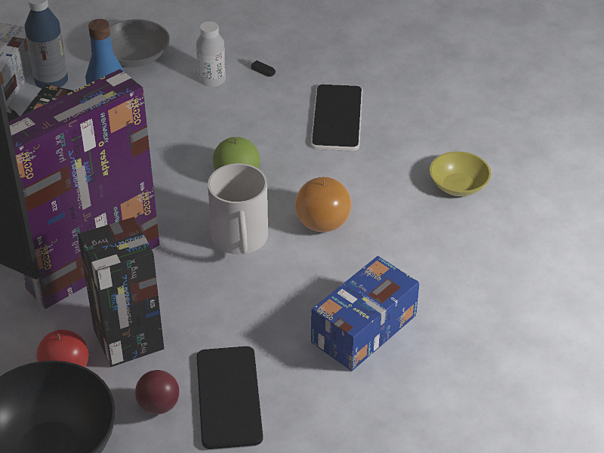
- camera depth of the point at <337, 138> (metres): 2.0
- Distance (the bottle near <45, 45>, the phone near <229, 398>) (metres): 0.7
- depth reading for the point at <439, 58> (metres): 2.2
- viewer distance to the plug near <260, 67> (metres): 2.2
